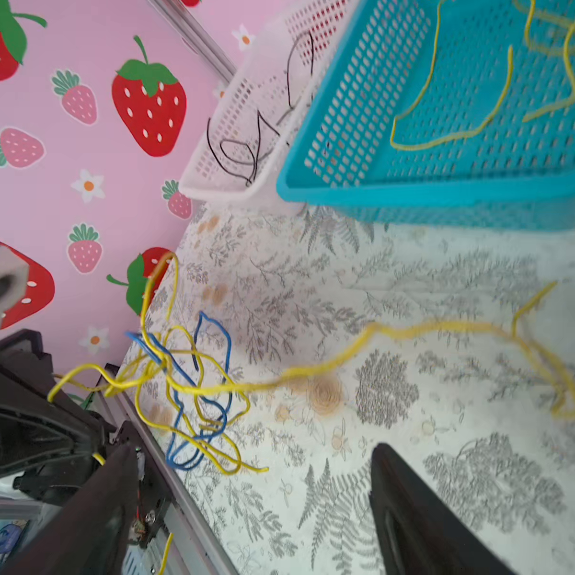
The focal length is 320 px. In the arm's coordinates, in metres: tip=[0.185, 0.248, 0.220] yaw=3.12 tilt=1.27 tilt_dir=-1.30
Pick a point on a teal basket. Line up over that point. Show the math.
Teal basket: pixel (539, 178)
Where the gripper would land: (467, 515)
Offset right in the picture ≈ 0.113 m
Offset up in the picture ≈ 0.119 m
Picture right, in the arm's axes = (cos(yaw), sin(yaw)) = (cos(3.12), sin(3.12)) = (-1.000, 0.022)
Picture up, in the arm's axes = (-sin(yaw), cos(yaw)) = (-0.022, -1.000)
Move = offset right × picture right + offset up × picture up = 0.113 × (-1.000, 0.022) + 0.119 × (-0.022, -1.000) = (-0.116, -0.117) m
Goal = tip + move = (0.185, 0.248) + (-0.116, -0.117) = (0.069, 0.131) m
Distance to move = √((-0.116)² + (-0.117)²) = 0.165 m
Lined up to begin with (within 0.02 m)? 0.165 ≥ 0.02, so no
